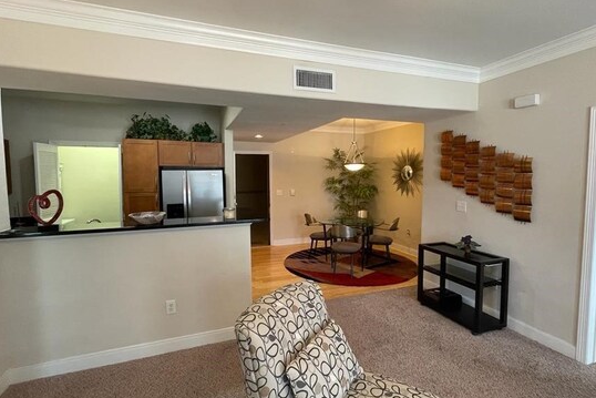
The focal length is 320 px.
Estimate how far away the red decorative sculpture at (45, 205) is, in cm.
248.8
